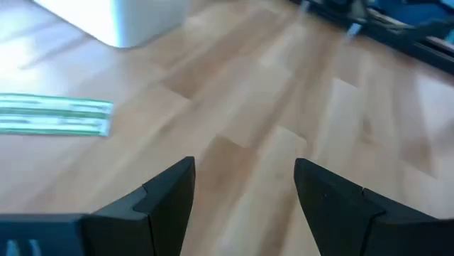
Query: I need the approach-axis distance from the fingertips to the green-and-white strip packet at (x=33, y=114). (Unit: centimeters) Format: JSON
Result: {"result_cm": 7.6}
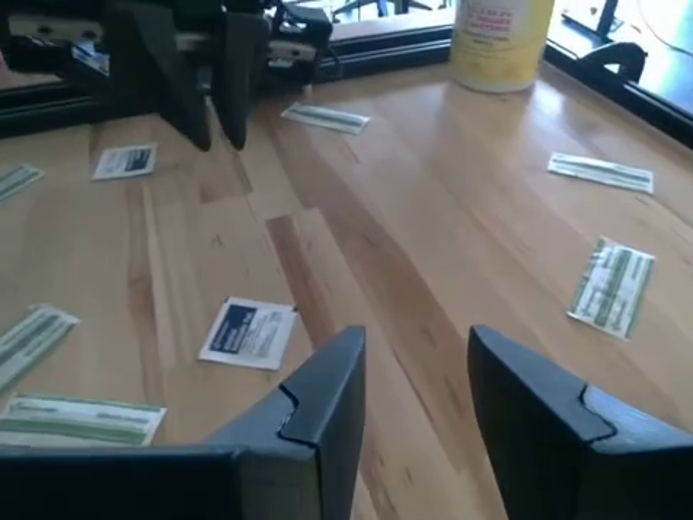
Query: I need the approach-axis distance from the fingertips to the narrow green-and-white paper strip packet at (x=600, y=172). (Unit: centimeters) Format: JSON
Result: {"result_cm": 33.1}
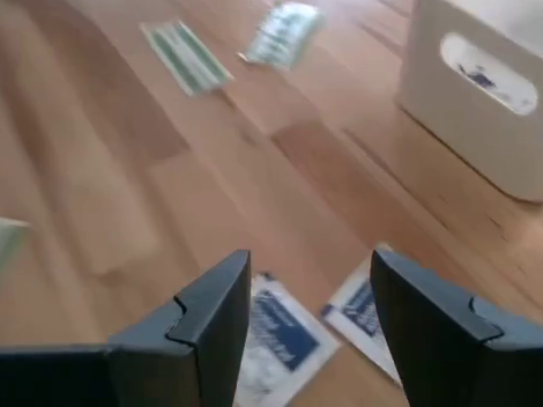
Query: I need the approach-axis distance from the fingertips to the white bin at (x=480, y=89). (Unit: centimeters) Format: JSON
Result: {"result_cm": 10.8}
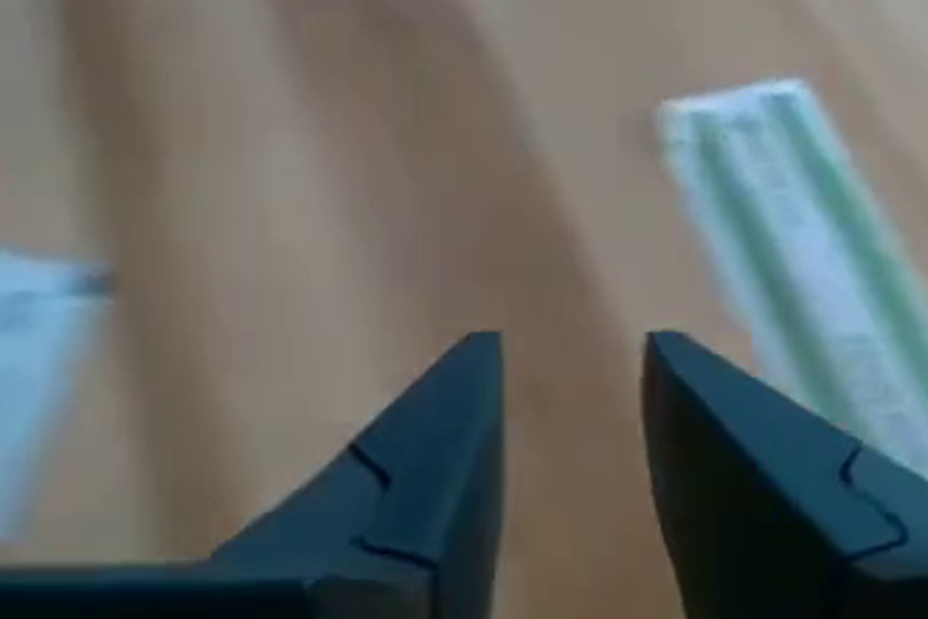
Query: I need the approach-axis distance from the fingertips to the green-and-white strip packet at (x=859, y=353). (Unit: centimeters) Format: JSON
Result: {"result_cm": 5.3}
